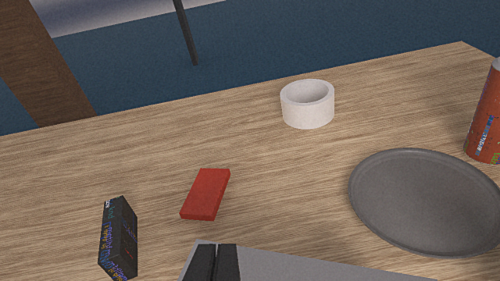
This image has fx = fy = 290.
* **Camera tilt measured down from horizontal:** 37 degrees
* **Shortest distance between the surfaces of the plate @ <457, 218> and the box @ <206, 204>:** 0.171 meters
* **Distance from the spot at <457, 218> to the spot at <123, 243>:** 0.381 meters
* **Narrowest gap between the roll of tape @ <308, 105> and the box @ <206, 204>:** 0.147 meters
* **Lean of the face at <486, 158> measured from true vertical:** 0 degrees
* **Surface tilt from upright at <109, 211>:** 90 degrees
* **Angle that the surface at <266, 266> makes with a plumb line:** 90 degrees
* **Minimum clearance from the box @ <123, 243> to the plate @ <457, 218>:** 0.269 meters
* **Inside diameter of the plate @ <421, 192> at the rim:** 0.165 meters
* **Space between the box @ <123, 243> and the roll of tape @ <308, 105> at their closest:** 0.291 meters
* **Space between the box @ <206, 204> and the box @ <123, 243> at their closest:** 0.061 meters
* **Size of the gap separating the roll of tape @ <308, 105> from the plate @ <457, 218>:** 0.112 meters
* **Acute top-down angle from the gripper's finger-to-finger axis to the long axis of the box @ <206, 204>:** 76 degrees
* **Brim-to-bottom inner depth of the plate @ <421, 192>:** 0.009 meters
